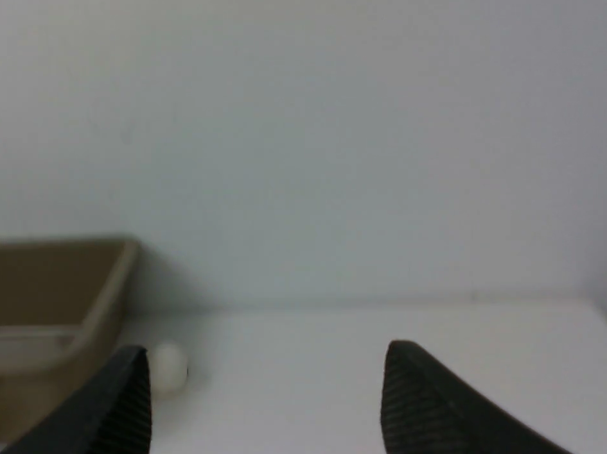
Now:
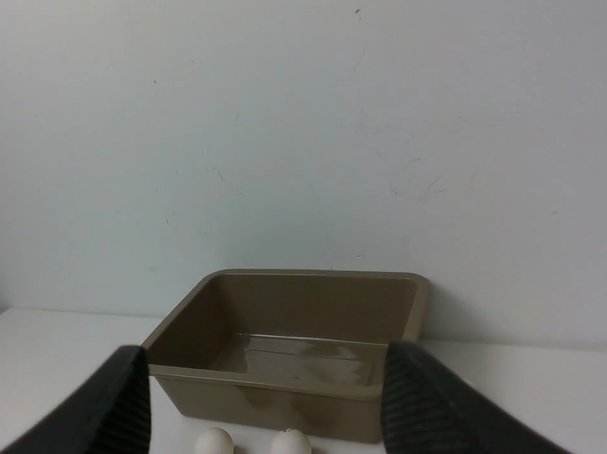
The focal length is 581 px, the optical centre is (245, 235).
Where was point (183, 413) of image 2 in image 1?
out of view
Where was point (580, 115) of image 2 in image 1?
[278, 54]
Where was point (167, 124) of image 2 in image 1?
out of view
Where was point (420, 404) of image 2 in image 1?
on the gripper
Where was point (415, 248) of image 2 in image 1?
[126, 209]
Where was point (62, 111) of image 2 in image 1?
out of view
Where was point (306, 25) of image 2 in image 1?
out of view
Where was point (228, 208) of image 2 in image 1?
out of view
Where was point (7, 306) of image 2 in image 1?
out of view
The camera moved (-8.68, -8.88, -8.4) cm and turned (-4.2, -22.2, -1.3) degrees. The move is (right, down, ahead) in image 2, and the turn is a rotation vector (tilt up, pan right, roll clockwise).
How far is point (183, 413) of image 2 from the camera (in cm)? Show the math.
Same point in image 1: out of view, so can't triangulate
Depth: about 68.7 cm
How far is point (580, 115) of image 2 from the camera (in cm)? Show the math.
Same point in image 1: (278, 54)
Lens distortion: small
Corrected for the turn = (278, 54) rotated by (4.2, 22.2, 1.3) degrees = (532, -14)
Disparity in y = -14 - 115 = -129 px
Pixels from centre = -14 - 235 = -249 px
Depth = (focal length * move down - pixels from centre * move ahead) / disparity = (581 * (-8.88) - (-249) * (-8.4)) / (-129) = (-5159.28 - 2091.6) / (-129) = -7250.88 / (-129) = 56.2 cm
